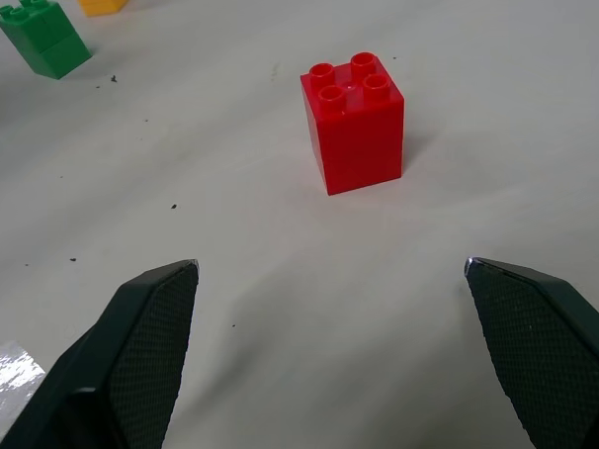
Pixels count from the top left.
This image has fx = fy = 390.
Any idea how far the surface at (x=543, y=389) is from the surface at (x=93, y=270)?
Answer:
The distance is about 14.3 centimetres.
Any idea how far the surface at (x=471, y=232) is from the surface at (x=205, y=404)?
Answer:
The distance is about 9.6 centimetres.
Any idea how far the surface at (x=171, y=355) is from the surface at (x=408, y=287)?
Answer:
The distance is about 7.2 centimetres.
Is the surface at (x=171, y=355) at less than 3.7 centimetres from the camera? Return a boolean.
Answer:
False
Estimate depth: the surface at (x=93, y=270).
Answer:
Depth: 14.6 centimetres.
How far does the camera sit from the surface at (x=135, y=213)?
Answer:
Looks like 16.1 centimetres.
